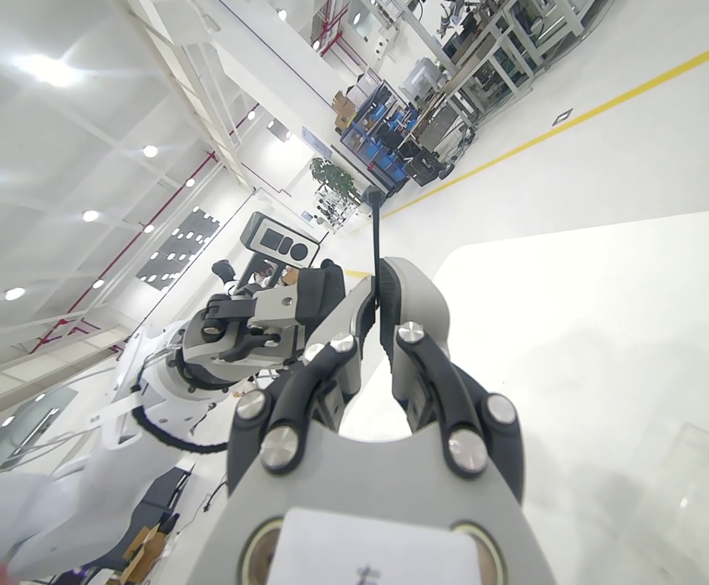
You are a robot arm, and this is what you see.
In the real scene, the spot at pixel column 578, row 36 and the spot at pixel column 361, row 103 are separated by 11 feet, point to point.
The distance between the lens and the spot at pixel column 178, row 229 is 23 feet.
The photo places the spot at pixel column 361, row 103 at a depth of 16 feet.
